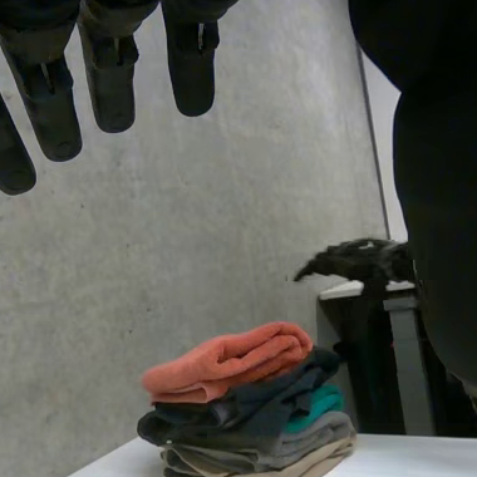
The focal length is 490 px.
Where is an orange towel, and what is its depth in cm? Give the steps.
Position in the image: (227, 355)
Endpoints: (217, 337), (235, 385)
Size in the image = sqrt((235 - 217)^2 + (385 - 337)^2) = 51 px
True size ≈ 6.8 cm
Distance = focal length * true size / size in the image = 490 * 6.8 / 51 = 65.3 cm
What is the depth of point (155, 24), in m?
1.173
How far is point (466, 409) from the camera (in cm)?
180.6
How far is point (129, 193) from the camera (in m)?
1.049
